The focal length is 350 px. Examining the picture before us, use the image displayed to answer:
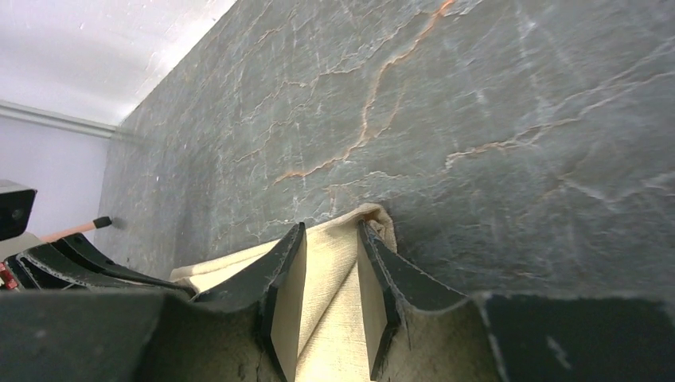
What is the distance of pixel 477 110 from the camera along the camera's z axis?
12.7 centimetres

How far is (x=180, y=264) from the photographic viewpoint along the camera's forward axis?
335 millimetres

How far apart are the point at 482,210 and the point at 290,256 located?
6.8cm

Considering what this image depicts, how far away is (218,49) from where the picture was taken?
33.9 cm

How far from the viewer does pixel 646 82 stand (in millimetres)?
92

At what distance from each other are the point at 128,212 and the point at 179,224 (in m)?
0.253

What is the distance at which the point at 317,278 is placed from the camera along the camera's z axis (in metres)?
0.173

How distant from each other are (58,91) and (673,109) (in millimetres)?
816

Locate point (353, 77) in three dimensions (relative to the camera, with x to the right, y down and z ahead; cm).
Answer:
(1.0, -6.1, 18.2)

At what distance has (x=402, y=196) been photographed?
0.483ft

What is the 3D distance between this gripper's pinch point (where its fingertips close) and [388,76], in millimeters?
78

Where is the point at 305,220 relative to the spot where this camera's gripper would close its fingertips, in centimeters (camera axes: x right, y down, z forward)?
(-1.6, -0.1, 4.5)

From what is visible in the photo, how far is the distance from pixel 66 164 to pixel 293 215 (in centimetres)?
83.7

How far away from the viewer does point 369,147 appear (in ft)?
0.544

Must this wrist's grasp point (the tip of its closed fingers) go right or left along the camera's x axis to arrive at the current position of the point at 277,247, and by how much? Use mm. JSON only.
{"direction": "left", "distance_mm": 18}

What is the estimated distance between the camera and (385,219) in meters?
0.150

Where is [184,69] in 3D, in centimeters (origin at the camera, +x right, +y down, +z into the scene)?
(-18.7, -15.1, 42.1)

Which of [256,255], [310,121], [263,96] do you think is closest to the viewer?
[310,121]

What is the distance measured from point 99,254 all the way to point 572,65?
345mm

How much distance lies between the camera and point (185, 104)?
397 mm

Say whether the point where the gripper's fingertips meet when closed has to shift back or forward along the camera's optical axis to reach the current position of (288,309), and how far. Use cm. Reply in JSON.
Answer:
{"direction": "back", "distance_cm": 6.1}

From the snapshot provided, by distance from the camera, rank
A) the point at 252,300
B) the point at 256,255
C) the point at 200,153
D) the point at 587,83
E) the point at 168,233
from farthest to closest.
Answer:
the point at 168,233
the point at 200,153
the point at 256,255
the point at 587,83
the point at 252,300

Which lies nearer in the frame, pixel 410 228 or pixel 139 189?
pixel 410 228

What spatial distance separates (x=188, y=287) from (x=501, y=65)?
27.3cm

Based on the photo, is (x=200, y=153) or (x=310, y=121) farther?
(x=200, y=153)

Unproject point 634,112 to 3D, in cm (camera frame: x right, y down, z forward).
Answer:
(8.1, -2.2, 9.3)

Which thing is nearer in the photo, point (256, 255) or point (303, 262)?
point (303, 262)
